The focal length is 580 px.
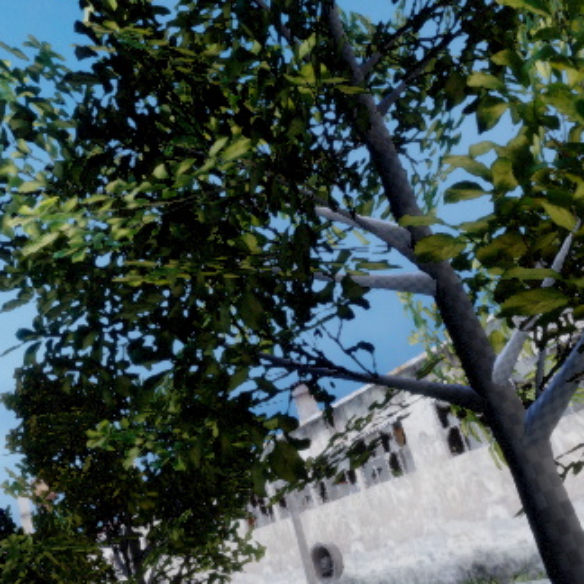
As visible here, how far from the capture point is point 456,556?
2357cm

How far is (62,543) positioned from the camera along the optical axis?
27.5 feet

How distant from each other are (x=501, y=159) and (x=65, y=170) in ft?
9.76

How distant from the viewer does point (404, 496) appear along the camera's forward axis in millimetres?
26129

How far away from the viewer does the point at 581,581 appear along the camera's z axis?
298cm

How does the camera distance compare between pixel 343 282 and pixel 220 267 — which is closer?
pixel 220 267

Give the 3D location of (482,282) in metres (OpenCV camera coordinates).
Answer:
(1.76, -0.06, 5.33)

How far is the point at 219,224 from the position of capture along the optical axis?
3.83m

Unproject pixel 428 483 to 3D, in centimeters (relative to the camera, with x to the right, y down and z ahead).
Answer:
(619, 881, 2510)

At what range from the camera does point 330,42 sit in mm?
3442

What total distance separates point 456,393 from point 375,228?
1.21m

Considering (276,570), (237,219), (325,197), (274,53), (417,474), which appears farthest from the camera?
(276,570)

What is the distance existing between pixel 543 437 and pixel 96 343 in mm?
3061

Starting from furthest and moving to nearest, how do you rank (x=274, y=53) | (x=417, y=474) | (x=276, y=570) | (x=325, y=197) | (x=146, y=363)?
(x=276, y=570), (x=417, y=474), (x=325, y=197), (x=146, y=363), (x=274, y=53)

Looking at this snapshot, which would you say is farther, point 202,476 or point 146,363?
point 202,476

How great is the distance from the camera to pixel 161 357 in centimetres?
375

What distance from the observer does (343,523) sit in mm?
29328

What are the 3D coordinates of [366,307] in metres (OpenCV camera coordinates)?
(0.54, 0.14, 4.11)

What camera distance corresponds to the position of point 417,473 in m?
25.6

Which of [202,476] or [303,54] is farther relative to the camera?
[202,476]

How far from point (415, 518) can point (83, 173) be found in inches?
1014

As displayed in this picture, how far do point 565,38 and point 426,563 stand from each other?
2629 cm

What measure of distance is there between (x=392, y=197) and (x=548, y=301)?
177 centimetres
